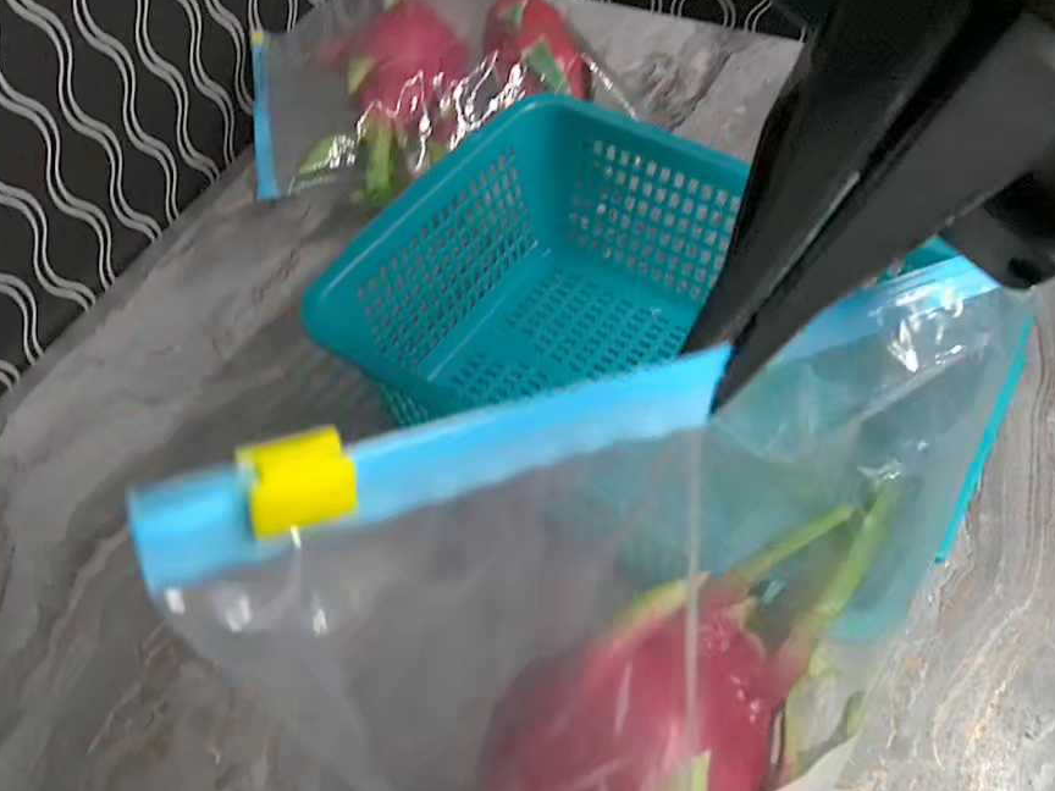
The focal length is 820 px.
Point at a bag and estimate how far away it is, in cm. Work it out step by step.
Pixel: (401, 67)
Edge pixels: (255, 137), (568, 25)
Apparent size = √((568 − 255)² + (137 − 25)²) = 332 px
True size ≈ 26.5 cm
Distance from the camera = focal length × true size ÷ apparent size = 820 × 26.5 ÷ 332 = 65.5 cm
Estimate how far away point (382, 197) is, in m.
0.600
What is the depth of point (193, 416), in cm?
54.7
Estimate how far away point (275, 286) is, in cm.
61.5
